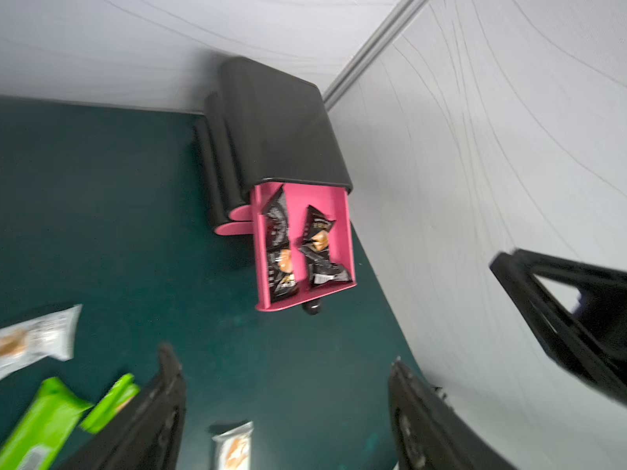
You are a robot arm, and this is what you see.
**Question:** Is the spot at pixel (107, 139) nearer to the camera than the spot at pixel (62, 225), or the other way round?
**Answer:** The spot at pixel (62, 225)

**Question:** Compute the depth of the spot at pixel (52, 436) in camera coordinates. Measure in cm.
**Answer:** 24.0 cm

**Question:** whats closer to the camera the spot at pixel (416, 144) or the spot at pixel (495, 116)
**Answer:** The spot at pixel (495, 116)

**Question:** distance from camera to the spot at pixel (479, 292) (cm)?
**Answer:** 57.3 cm

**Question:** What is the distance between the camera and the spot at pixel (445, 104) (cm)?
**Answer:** 54.5 cm

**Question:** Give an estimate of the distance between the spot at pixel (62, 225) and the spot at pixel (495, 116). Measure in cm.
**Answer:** 69.7 cm

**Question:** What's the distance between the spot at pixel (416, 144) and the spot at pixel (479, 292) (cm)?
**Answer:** 31.4 cm

